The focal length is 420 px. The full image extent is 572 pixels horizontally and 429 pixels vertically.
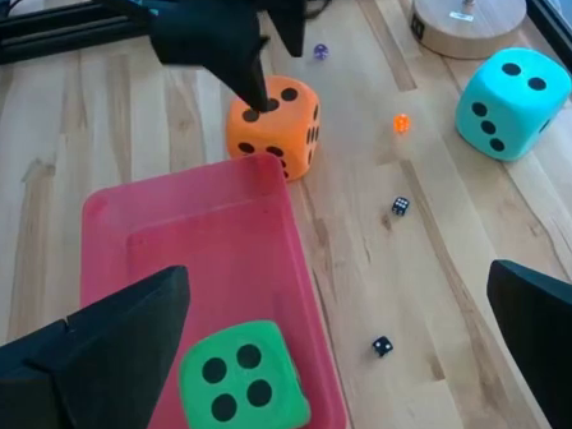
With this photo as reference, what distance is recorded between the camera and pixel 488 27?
489 millimetres

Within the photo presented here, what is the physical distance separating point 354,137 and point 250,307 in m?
0.223

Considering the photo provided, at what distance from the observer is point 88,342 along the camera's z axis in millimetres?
67

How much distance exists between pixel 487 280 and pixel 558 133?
20.3cm

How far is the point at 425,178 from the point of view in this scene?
1.435 ft

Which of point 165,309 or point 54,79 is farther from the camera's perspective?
point 54,79

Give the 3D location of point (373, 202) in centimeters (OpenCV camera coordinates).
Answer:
(9.2, -1.3, 43.1)

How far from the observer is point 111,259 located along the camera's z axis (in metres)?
0.409

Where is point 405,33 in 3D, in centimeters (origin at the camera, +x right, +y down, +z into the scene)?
(16.0, -24.1, 54.6)

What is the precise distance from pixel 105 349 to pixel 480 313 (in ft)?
1.196

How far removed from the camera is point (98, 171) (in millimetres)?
491

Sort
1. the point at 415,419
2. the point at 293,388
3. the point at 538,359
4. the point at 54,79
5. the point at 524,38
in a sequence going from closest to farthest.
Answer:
1. the point at 538,359
2. the point at 293,388
3. the point at 415,419
4. the point at 524,38
5. the point at 54,79

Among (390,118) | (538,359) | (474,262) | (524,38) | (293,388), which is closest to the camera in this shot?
(538,359)

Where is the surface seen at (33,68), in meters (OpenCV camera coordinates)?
(-0.349, -0.203, 0.593)

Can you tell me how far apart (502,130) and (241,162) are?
0.259m

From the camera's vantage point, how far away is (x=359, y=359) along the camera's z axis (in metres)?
0.359

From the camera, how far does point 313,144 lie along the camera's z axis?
445 millimetres

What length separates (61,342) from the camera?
0.221 feet

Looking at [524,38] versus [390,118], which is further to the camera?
[524,38]

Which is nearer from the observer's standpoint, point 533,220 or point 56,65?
point 533,220

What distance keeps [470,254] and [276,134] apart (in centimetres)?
21.8

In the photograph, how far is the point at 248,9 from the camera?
0.836ft

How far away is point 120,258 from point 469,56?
0.468 m
